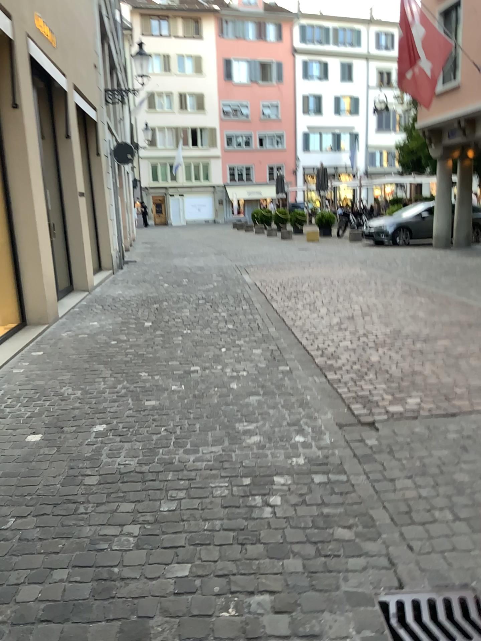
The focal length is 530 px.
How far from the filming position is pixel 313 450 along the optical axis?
3018mm

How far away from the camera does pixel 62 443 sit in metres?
3.18

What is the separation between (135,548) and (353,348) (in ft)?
10.2

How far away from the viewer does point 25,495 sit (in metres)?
2.56

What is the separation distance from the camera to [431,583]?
1952 mm

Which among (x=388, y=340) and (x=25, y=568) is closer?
(x=25, y=568)

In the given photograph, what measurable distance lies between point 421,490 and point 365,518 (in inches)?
14.6

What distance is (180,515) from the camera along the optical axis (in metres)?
2.38

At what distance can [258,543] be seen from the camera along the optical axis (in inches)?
85.4

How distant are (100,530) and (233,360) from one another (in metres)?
2.57

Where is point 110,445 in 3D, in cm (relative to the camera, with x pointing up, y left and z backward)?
(-78, 76, -313)

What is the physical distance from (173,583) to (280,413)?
5.77 feet

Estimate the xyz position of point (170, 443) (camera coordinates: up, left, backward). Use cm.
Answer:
(-76, 41, -315)

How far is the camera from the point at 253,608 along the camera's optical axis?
1.81 meters

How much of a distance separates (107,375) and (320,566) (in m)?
2.83

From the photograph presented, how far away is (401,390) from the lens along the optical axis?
3967 mm

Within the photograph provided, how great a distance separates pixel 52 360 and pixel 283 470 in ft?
9.58

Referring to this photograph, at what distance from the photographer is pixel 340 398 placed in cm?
388

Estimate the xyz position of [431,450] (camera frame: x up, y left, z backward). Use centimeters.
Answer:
(-76, -105, -294)
